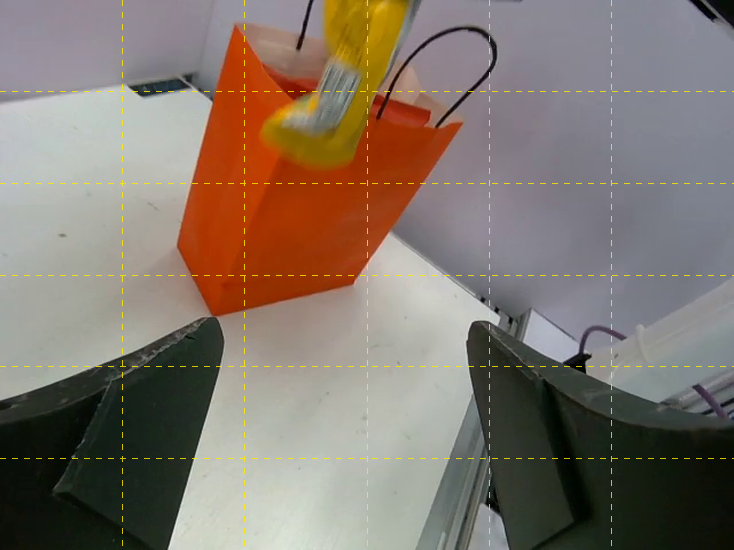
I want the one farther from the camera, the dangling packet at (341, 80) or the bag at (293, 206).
the bag

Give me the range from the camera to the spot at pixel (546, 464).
8.7 centimetres

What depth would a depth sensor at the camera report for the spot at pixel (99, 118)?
62.1 centimetres

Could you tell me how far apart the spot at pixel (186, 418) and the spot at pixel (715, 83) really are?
68.0 centimetres

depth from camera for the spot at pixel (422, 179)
50.0 centimetres

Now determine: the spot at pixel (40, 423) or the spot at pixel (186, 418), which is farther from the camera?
the spot at pixel (186, 418)

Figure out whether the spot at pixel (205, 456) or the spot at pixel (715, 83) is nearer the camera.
the spot at pixel (205, 456)

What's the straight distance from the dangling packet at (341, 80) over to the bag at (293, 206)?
20.7 centimetres

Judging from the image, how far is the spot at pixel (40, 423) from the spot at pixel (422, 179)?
46.8 centimetres

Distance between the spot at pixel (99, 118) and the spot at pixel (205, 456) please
49.8 centimetres

